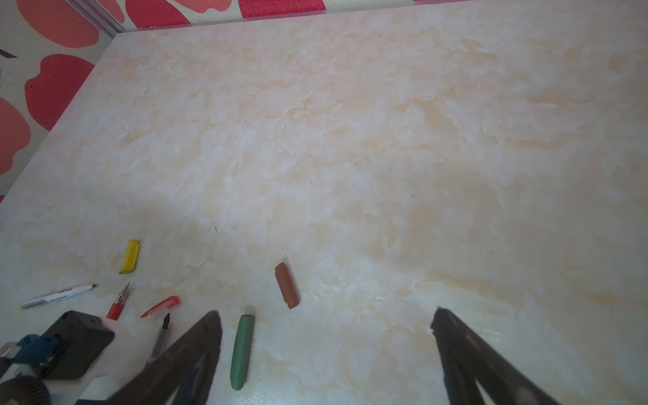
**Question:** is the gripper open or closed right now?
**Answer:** open

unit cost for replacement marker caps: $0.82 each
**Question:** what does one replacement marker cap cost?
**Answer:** One replacement marker cap costs $0.82.

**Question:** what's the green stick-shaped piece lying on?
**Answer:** the marbled beige surface

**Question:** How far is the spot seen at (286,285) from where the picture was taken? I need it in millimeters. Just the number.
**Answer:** 236

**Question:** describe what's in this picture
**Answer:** A wrist-camera view of a beige marbled surface with a few pens and small coloured pieces scattered on the left, two dark gripper fingers at the bottom, and a red-and-white patterned backing along the top.

